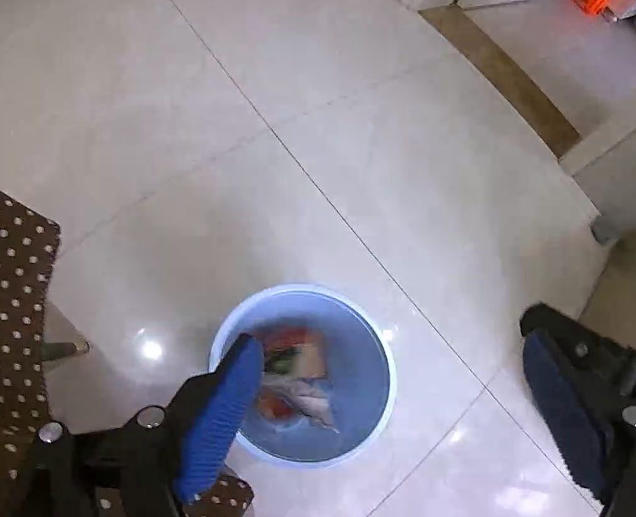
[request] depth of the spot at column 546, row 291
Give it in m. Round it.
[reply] Around 1.03 metres
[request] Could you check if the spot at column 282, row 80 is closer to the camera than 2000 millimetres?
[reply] Yes
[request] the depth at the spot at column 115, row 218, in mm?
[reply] Around 811 millimetres
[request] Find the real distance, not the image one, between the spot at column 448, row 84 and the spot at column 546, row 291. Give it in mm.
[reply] Around 805 millimetres
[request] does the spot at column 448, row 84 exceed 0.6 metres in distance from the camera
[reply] Yes
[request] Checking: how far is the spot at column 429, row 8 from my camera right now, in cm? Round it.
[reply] Around 144 centimetres
